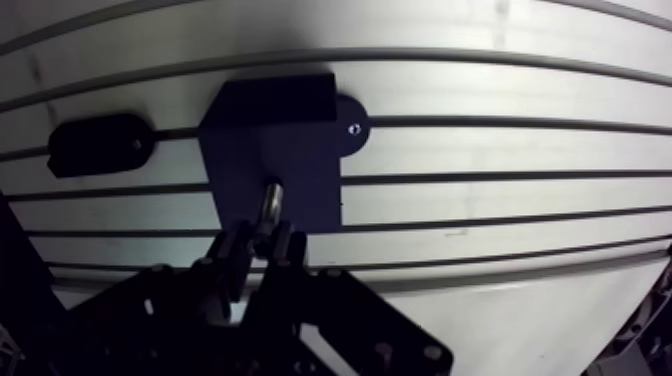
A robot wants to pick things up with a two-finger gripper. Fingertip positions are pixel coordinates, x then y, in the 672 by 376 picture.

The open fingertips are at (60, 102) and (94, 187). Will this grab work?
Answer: Yes

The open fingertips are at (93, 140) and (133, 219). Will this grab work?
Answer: No

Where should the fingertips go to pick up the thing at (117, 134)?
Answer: [[86, 109], [110, 176]]

